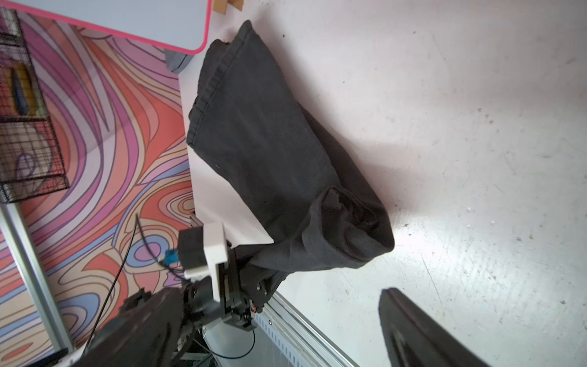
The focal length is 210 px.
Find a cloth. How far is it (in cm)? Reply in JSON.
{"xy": [292, 173], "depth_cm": 29.0}
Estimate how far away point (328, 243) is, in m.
0.184
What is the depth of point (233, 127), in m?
0.339
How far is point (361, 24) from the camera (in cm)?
20.8
